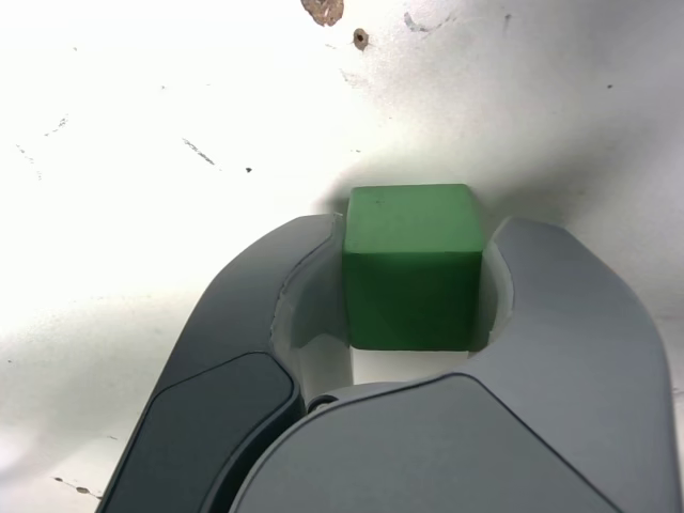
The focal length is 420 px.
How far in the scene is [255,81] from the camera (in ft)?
0.424

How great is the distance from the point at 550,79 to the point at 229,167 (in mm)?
106

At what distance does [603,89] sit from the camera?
120mm

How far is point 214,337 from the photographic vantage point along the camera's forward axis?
7.9cm

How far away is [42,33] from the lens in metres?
0.127

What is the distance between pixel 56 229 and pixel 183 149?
0.075 meters

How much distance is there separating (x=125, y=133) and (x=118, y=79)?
0.71 inches

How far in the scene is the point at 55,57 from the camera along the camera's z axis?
13.1 centimetres

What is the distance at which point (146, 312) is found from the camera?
7.81 inches

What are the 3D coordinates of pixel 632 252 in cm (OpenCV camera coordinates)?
(10.6, -0.2, 15.0)

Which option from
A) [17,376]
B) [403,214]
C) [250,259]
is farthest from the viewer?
[17,376]

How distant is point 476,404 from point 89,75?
0.148 meters

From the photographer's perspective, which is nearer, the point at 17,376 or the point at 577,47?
the point at 577,47

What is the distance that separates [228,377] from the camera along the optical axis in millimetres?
71

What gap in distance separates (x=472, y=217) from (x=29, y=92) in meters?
0.151

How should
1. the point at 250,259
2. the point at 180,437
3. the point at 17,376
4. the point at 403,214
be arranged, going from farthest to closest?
the point at 17,376 > the point at 403,214 > the point at 250,259 > the point at 180,437

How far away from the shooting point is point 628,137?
12.7 centimetres

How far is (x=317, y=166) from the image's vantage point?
144 millimetres

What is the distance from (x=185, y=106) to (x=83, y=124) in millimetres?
39

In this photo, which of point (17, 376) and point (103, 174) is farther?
point (17, 376)

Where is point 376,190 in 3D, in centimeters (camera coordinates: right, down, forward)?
(1.3, -2.2, 14.0)

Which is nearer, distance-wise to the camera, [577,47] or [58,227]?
[577,47]

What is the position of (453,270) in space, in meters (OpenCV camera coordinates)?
(0.030, 0.004, 0.110)
